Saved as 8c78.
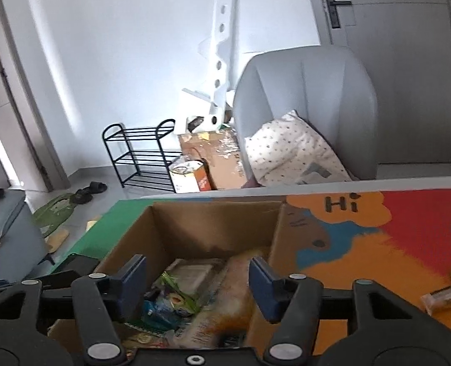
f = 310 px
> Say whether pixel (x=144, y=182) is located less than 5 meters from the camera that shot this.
Yes
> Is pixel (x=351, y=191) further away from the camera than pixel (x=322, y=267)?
Yes
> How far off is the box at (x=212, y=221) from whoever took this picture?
0.33 meters
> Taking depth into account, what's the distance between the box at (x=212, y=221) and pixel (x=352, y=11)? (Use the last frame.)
1.68 meters
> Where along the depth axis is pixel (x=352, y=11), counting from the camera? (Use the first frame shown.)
1.45 meters
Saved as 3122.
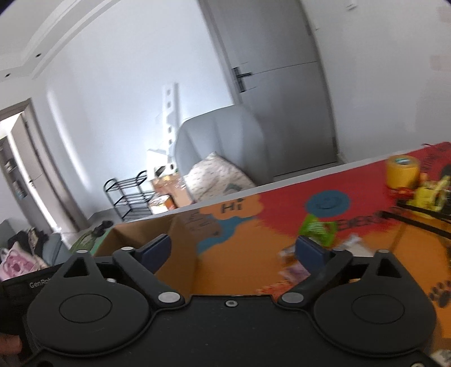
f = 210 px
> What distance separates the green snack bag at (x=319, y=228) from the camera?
0.31 meters
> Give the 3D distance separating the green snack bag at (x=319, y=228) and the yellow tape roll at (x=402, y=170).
0.22 meters
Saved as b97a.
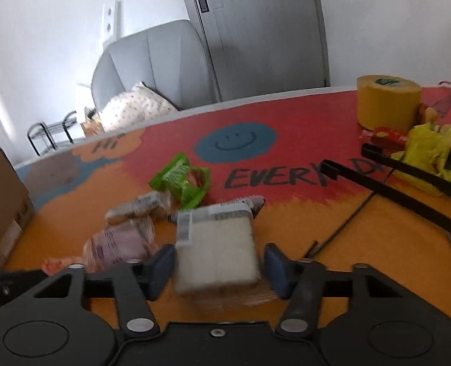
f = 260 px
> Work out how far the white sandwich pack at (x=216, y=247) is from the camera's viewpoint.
0.13 meters
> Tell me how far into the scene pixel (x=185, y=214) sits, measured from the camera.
0.15 meters
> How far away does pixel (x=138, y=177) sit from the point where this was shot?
0.28 meters
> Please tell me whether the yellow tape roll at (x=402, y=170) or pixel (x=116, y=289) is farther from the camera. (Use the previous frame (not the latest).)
The yellow tape roll at (x=402, y=170)
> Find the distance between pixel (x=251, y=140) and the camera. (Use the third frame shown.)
0.29 meters
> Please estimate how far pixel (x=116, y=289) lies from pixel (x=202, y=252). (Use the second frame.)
0.35 meters
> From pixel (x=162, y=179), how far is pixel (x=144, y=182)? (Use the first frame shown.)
0.17 meters
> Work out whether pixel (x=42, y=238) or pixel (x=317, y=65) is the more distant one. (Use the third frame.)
Pixel (x=317, y=65)
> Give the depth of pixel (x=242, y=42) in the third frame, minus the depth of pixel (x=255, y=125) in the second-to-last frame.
0.63 meters
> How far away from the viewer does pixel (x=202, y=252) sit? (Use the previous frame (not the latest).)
0.39 meters
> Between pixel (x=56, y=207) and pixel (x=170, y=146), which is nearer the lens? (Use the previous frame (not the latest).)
Pixel (x=170, y=146)
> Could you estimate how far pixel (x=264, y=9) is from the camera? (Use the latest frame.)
1.42 meters
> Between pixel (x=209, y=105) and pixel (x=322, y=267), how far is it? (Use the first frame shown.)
1.63 meters
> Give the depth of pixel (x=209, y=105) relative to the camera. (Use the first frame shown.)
1.85 meters
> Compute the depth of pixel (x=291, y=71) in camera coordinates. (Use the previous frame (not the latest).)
1.59 meters
